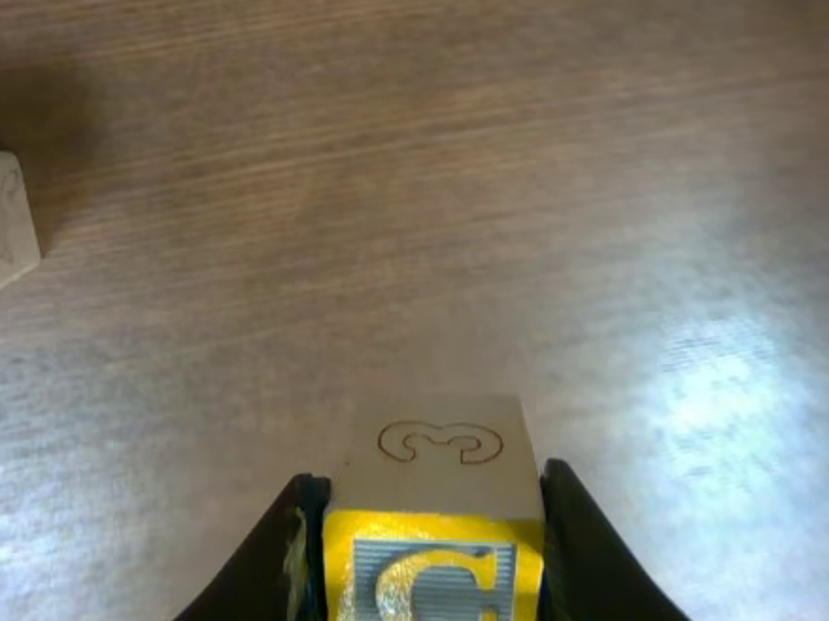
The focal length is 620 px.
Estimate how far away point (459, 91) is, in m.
0.162
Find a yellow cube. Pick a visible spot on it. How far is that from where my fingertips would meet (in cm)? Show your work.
Where the fingertips would meet: pixel (410, 507), depth ≈ 9.5 cm
Yellow cube: pixel (435, 523), depth ≈ 8.1 cm
Forward = object depth − fingertip depth = 8.1 − 9.5 = -1.4 cm
Right of the fingertips ≈ 0.3 cm
Down from the fingertips ≈ -0.3 cm
Distance = √(forward² + right² + down²) = √((-1.4)² + 0.3² + (-0.3)²) = 1.5 cm
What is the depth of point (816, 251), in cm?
18.8
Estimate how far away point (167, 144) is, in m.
0.159
